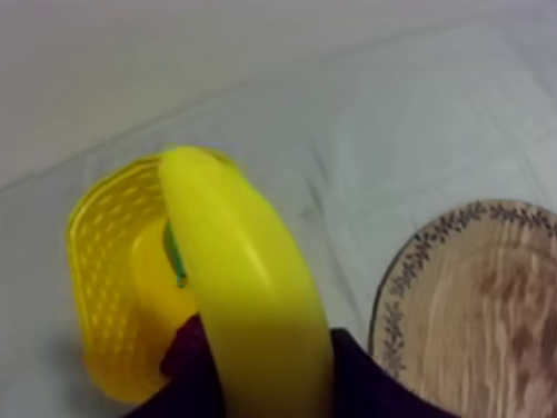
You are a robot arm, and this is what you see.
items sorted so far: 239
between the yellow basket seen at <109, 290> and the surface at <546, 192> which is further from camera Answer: The surface at <546, 192>.
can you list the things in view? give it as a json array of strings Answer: ["yellow banana", "yellow basket", "green object", "dark red object", "round wood-patterned plate", "black gripper", "pale table surface"]
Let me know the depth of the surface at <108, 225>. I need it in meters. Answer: Approx. 0.435 m.
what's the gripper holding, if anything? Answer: a toy banana
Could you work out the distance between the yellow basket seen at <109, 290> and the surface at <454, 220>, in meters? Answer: Approx. 0.389 m.
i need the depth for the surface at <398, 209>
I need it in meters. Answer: Approx. 0.491 m.
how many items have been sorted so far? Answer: 239 items
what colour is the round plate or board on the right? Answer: light brown, with darker markings
